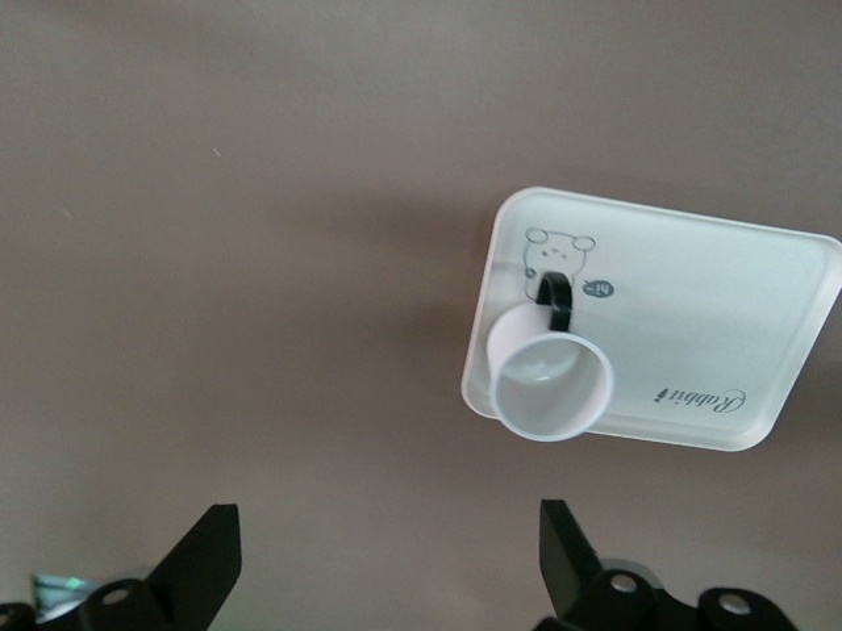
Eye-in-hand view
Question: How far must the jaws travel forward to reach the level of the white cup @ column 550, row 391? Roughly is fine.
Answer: 0.30 m

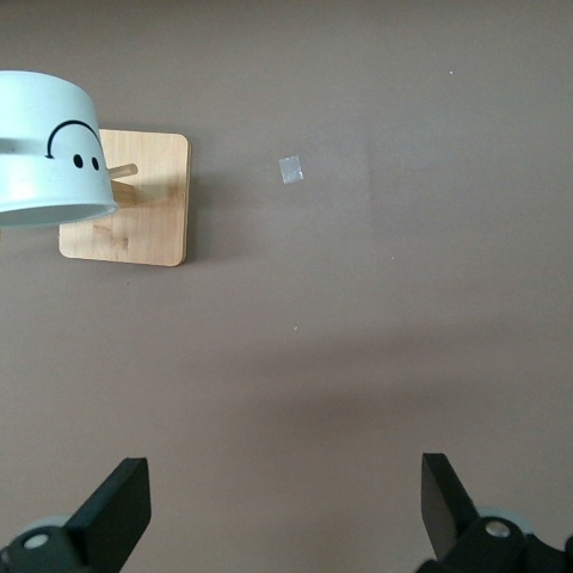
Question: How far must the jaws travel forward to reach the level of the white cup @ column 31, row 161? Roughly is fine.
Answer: 0.14 m

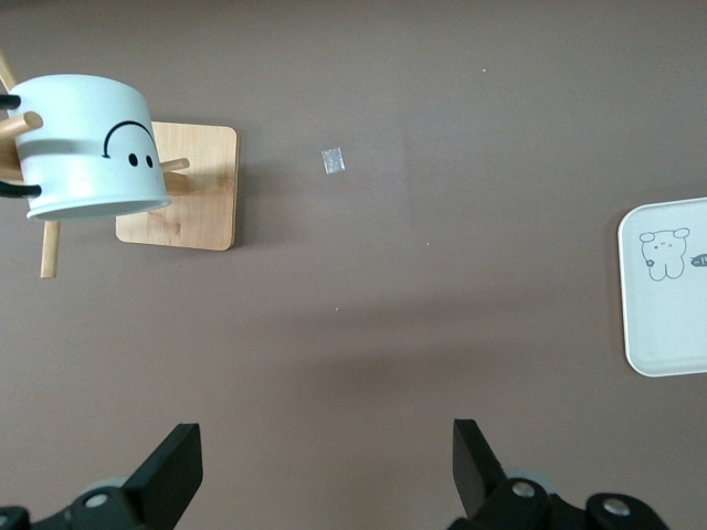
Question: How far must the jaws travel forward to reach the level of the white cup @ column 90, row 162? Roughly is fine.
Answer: 0.13 m

